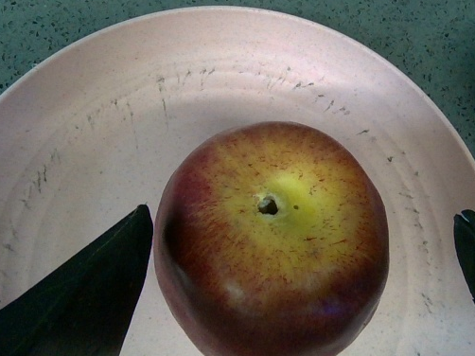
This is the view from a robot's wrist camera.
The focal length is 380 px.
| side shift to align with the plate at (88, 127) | 92 millimetres left |
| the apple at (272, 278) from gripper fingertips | 17 millimetres |
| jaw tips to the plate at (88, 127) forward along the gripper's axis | 77 millimetres |
